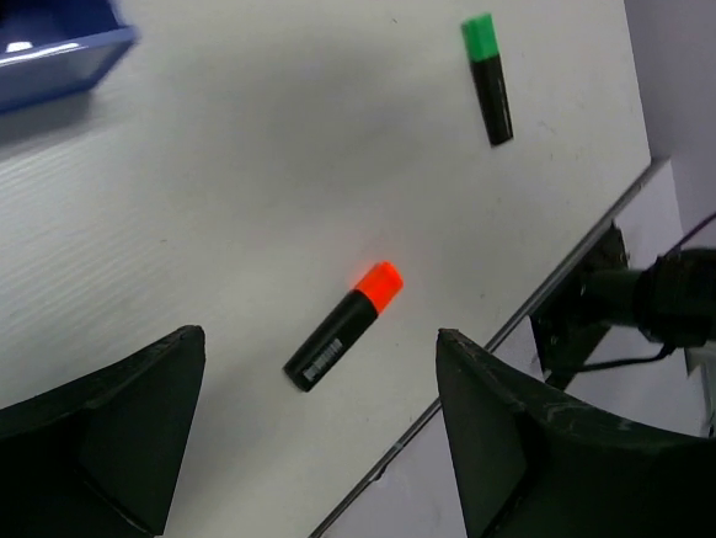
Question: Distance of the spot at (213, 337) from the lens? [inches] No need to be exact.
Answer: 11 inches

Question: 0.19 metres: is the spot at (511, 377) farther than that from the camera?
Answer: no

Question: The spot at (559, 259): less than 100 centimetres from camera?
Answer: yes

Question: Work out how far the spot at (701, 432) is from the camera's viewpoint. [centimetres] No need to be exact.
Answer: 88 centimetres

